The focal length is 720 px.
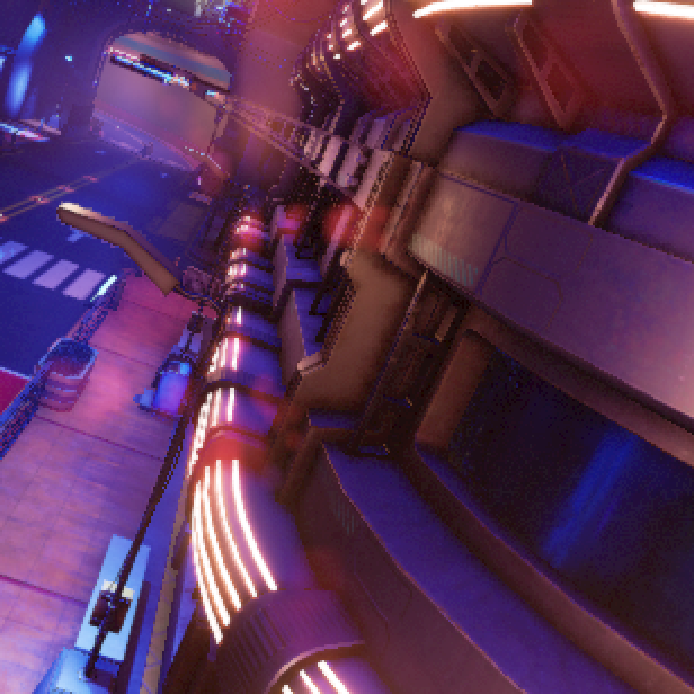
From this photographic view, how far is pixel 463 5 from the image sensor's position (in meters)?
4.63

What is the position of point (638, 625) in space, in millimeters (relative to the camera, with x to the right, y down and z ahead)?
(1596, 1549, 4503)

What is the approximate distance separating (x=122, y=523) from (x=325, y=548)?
8.59 m

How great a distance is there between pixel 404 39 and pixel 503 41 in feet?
3.38

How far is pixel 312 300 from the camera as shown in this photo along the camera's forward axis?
1038 cm

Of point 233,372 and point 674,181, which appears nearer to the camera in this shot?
point 674,181

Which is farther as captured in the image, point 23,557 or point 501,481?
point 23,557

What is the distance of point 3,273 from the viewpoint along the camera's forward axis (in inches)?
874

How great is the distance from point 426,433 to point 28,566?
314 inches

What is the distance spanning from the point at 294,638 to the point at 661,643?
6.77 feet

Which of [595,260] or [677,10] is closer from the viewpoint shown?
[677,10]

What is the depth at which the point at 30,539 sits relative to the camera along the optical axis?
11.4m

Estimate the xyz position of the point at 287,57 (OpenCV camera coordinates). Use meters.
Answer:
(-2.82, -13.09, 31.52)

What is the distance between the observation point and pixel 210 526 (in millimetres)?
5632

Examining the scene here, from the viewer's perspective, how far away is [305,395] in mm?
6275

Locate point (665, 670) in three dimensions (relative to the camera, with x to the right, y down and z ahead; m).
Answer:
(1.64, 1.69, 4.26)

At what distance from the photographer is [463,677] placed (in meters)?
4.33

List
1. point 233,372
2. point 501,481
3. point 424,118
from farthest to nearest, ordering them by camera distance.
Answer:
point 233,372 > point 424,118 > point 501,481

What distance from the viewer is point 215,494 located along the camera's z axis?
598 centimetres

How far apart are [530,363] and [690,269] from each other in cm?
137

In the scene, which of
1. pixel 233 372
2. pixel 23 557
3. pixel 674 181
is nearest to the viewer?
pixel 674 181

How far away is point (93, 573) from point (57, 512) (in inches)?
61.3

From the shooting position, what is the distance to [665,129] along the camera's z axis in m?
4.22
